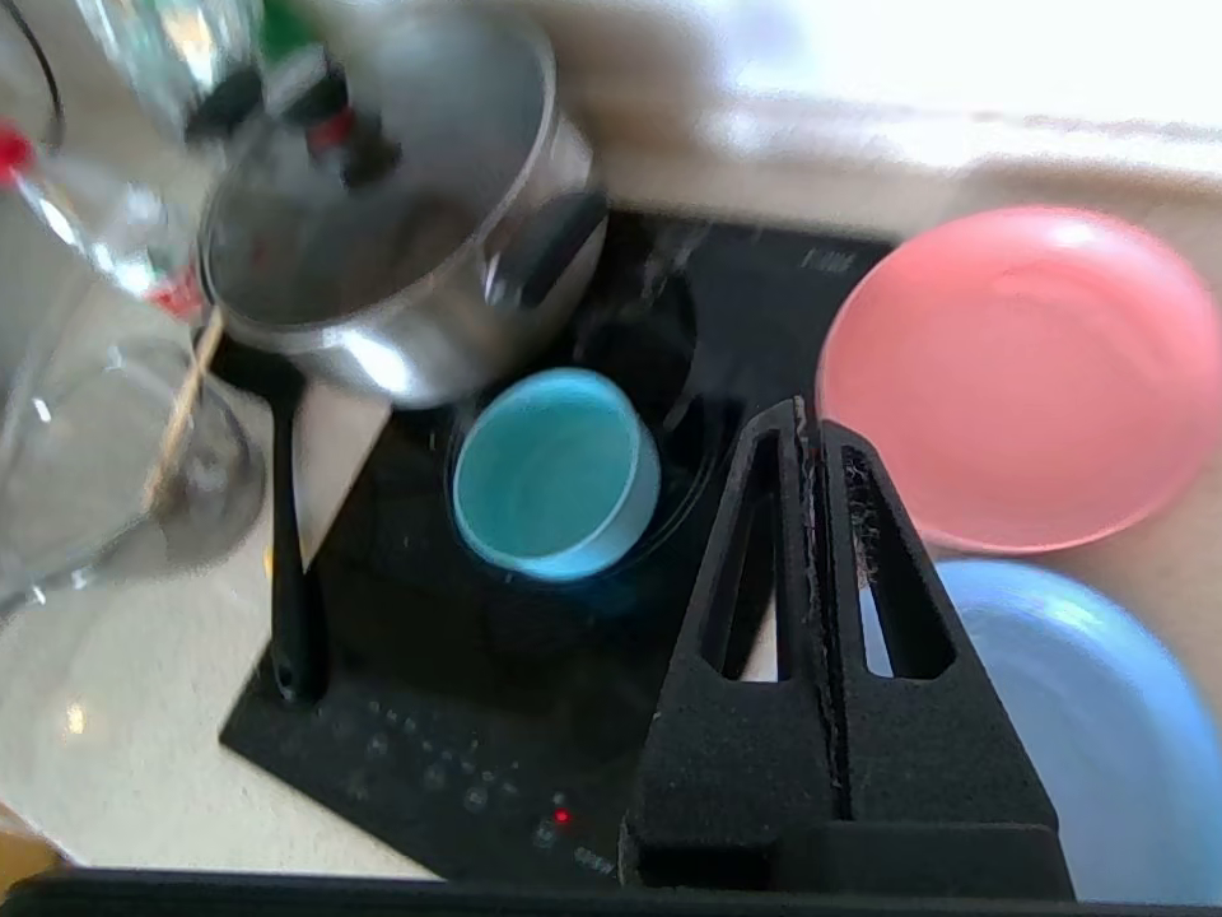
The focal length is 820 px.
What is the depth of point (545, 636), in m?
0.472
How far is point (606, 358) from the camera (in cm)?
52.5
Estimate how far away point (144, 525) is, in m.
0.511
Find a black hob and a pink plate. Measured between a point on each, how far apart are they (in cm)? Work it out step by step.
Black hob: at (466, 743), depth ≈ 46.0 cm
Pink plate: at (1026, 358), depth ≈ 44.3 cm
Gap across the image ≈ 37.5 cm
Depth gap = 46.0 − 44.3 = 1.7 cm
Total distance = √(gap across the image² + depth gap²) = √(37.5² + 1.7²) = 37.5 cm
